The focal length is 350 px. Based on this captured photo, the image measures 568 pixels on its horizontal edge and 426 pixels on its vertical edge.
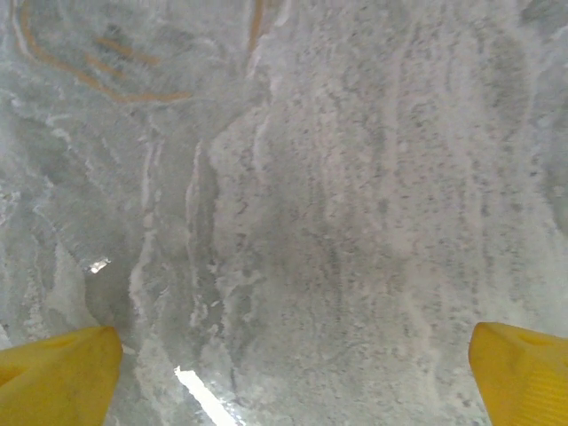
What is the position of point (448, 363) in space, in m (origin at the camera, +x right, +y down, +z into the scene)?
(0.051, 0.048, 0.110)

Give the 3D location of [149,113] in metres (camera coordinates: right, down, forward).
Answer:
(-0.039, -0.028, 0.098)

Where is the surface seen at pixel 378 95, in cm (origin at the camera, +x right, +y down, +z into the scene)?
(2.7, -3.5, 10.2)

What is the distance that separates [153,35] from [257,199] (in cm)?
5.4

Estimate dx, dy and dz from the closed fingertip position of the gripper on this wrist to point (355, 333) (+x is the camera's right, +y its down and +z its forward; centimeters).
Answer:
(1.9, 0.2, 1.4)

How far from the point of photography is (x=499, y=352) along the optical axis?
8.1 cm

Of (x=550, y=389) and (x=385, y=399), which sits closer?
(x=550, y=389)

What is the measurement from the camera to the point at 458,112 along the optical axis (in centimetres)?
10.4

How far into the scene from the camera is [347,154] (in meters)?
0.103

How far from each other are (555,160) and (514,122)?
0.018 metres

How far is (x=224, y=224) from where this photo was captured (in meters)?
0.102

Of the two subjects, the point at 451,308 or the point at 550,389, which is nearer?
the point at 550,389

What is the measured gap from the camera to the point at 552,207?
4.29 inches

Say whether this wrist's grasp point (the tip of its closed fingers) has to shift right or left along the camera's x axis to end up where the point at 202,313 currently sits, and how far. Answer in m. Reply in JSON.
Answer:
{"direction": "left", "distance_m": 0.027}

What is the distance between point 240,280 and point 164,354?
3.2cm

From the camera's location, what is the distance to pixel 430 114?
4.09 inches

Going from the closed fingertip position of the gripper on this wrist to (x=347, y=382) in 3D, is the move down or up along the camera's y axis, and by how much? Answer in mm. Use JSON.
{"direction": "down", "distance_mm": 18}

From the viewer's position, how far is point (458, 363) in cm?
11.1

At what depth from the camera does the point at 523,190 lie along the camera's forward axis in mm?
108

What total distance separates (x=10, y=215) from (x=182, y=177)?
49 mm

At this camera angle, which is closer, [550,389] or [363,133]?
[550,389]

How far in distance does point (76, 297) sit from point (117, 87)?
0.061m

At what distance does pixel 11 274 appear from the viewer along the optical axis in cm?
9.8

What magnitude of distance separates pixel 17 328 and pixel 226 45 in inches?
3.98

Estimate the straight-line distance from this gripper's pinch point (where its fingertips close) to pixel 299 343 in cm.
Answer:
1.4
